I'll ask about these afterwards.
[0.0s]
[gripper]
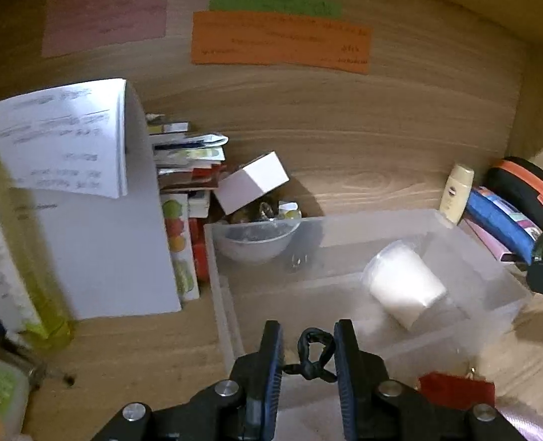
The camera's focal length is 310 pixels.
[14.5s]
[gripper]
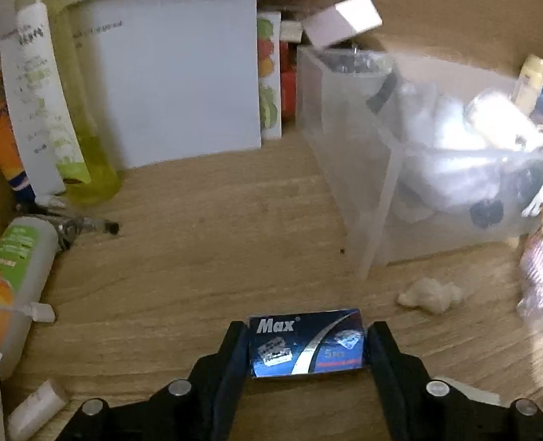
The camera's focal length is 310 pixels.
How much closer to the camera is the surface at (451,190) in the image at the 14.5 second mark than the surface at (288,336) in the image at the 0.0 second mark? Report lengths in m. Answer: 0.137 meters
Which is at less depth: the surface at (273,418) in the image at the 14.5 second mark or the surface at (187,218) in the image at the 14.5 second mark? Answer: the surface at (273,418) in the image at the 14.5 second mark
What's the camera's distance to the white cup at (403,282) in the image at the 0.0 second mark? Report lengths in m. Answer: 0.239 meters
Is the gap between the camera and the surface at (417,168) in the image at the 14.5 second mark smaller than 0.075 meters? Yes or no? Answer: no
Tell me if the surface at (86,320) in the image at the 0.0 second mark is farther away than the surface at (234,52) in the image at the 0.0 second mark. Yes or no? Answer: no
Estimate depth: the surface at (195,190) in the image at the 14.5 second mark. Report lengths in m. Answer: 0.212 meters
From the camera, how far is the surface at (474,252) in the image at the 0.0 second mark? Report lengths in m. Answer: 0.259 meters
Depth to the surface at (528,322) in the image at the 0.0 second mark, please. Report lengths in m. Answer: 0.248 meters
